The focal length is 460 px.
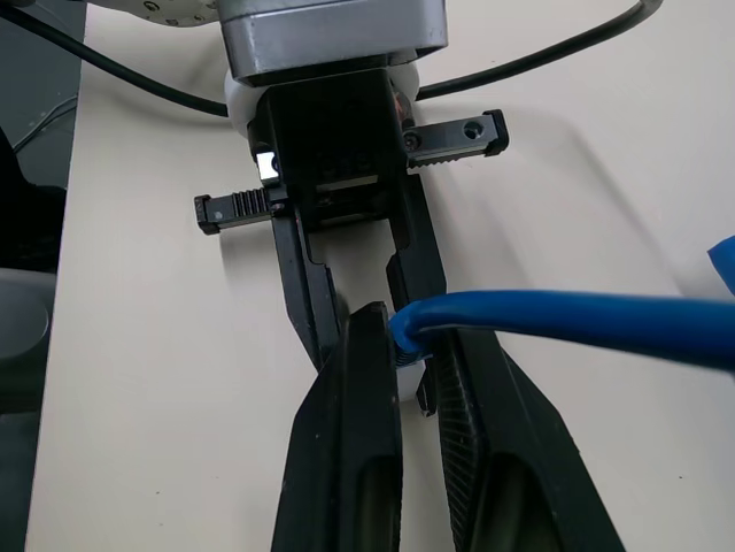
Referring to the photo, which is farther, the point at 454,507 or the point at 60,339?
the point at 60,339

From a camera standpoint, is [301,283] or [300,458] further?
[301,283]

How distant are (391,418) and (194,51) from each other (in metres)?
0.21

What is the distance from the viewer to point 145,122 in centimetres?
20.0

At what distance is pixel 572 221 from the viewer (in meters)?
0.19

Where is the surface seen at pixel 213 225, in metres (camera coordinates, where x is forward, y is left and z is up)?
(0.150, 0.049, 0.016)

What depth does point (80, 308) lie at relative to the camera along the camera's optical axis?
16.7cm

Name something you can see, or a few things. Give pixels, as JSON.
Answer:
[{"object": "blue cable", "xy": [550, 316]}]

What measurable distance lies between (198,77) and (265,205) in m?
0.10

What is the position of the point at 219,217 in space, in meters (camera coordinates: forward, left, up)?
(0.147, 0.046, 0.019)

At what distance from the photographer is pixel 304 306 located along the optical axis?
0.13m

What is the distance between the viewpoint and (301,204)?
0.13 meters

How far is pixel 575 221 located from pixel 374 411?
0.505ft

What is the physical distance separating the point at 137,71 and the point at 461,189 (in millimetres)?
159

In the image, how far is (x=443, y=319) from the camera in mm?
68

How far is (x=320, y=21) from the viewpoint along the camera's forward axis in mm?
79

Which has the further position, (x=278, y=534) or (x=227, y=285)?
(x=227, y=285)

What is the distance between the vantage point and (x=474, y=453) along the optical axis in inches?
2.43
